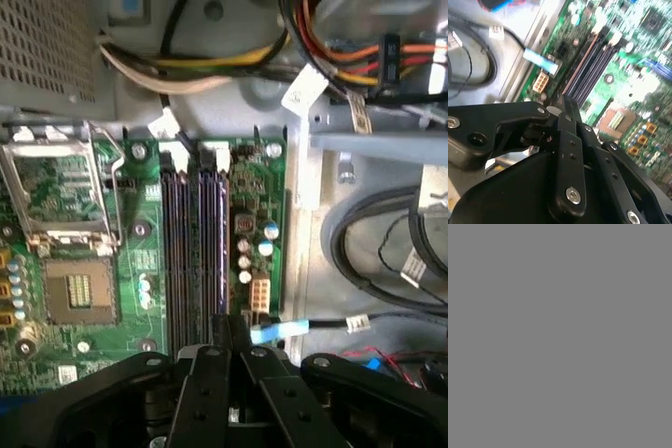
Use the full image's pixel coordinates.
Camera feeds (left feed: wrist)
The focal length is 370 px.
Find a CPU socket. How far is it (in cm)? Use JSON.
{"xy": [76, 290], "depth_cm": 21.6}
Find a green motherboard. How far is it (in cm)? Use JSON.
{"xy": [142, 308], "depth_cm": 22.0}
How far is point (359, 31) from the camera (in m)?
0.16
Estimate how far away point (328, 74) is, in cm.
15.6
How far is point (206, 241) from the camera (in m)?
0.20
